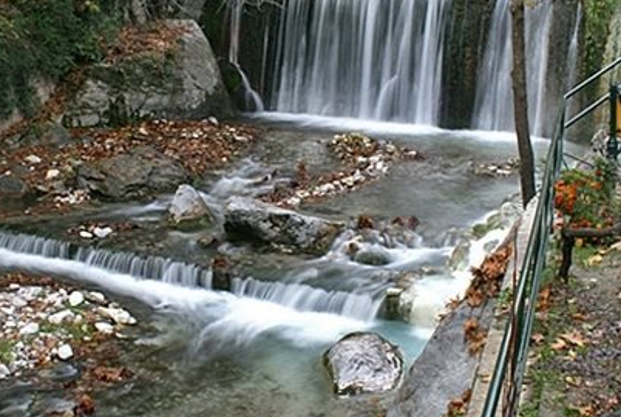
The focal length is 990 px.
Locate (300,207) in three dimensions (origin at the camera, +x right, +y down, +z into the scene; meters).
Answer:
(-0.15, -0.01, 14.30)

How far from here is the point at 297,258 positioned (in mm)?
12418

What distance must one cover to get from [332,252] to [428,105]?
7.61 meters

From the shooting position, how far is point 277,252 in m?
12.6

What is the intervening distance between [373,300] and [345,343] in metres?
1.29

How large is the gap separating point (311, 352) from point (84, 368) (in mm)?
2331

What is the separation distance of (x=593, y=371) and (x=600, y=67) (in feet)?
45.6

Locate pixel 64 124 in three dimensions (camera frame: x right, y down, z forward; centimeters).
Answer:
(-426, -146, 1709)

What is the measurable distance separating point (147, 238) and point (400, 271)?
345cm

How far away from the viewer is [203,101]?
19.4m

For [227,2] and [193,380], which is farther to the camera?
[227,2]

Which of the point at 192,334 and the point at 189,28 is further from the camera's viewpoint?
the point at 189,28

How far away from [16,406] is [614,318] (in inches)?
239

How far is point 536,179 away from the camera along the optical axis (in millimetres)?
14768

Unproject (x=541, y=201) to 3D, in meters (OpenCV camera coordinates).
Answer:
(1.40, -0.04, 6.01)

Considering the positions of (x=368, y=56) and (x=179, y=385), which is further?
(x=368, y=56)

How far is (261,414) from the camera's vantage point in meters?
9.20

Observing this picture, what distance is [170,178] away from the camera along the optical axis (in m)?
15.5

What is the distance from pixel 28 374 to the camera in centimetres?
991

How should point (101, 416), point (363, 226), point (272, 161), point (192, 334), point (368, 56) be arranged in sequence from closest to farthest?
point (101, 416), point (192, 334), point (363, 226), point (272, 161), point (368, 56)

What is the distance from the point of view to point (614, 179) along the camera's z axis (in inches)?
318

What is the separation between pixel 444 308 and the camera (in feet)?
35.4

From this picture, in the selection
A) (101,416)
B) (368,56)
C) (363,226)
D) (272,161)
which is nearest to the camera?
(101,416)
